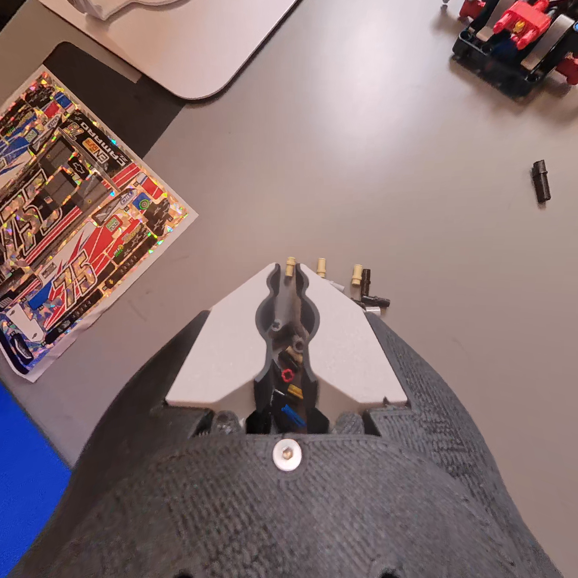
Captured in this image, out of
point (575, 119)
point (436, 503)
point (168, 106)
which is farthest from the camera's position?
point (168, 106)

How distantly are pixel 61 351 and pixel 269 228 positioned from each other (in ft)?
0.55

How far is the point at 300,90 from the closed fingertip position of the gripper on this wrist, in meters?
0.13

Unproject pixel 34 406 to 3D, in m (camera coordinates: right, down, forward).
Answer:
(-0.174, 0.081, 0.166)

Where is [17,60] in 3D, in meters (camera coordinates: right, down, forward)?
(-0.234, -0.198, 0.209)

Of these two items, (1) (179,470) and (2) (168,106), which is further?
(2) (168,106)

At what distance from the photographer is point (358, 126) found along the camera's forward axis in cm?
16.4

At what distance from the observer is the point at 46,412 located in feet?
0.54

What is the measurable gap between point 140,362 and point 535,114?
11.65 inches

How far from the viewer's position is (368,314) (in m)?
0.10

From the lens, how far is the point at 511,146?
0.490ft

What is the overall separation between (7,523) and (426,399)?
19.8cm

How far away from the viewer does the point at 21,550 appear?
11.3 centimetres

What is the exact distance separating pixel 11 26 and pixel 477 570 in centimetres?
42.9

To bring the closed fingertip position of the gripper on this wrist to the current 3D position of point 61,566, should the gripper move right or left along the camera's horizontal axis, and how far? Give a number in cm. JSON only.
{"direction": "left", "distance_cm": 3.5}

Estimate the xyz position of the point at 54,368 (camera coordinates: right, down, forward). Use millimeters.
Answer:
(-163, 55, 168)

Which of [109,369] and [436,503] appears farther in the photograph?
[109,369]

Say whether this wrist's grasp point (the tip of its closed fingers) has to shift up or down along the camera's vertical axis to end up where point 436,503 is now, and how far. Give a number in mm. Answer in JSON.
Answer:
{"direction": "down", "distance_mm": 53}

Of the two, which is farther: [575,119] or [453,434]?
[575,119]

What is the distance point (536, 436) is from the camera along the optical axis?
0.13 meters

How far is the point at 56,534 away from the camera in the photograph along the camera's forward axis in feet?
0.14

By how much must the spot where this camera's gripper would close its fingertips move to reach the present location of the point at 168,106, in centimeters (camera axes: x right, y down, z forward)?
(-9.2, -12.5, 3.2)

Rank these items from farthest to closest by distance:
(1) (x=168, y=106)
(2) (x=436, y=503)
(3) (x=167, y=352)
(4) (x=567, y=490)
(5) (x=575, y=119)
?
(1) (x=168, y=106), (5) (x=575, y=119), (4) (x=567, y=490), (3) (x=167, y=352), (2) (x=436, y=503)

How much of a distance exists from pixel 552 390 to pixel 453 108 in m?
0.18

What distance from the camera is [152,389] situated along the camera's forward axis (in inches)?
2.63

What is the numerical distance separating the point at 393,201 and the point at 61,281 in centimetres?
23.9

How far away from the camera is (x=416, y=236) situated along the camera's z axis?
0.492 feet
